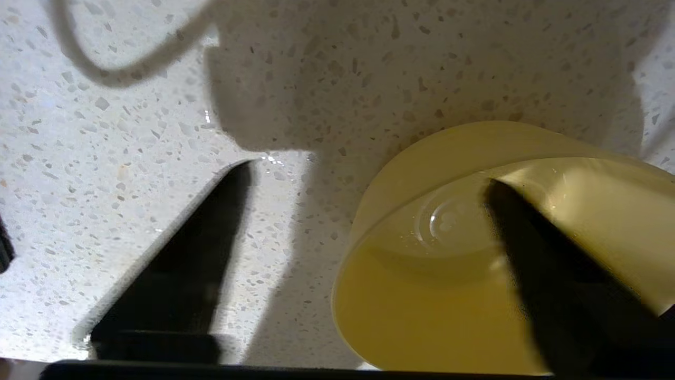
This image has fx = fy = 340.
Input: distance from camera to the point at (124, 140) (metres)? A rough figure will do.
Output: About 0.14 m.
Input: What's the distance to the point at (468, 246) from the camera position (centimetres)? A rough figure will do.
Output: About 17 cm.
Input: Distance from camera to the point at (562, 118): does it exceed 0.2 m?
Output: No.
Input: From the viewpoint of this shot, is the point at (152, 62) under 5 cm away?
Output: No.
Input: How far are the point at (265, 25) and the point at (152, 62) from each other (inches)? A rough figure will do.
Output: About 2 in.
